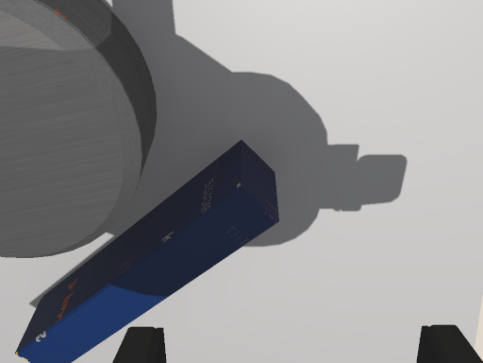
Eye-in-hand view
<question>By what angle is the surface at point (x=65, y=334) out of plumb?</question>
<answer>about 90 deg</answer>
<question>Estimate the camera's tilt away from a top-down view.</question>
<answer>about 33 deg</answer>
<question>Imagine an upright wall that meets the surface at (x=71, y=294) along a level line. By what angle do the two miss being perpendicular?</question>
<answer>about 90 deg</answer>
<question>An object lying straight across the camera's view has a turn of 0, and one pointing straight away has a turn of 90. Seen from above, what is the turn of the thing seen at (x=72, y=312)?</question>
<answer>about 42 deg</answer>
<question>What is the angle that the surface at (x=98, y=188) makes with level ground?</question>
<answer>about 0 deg</answer>
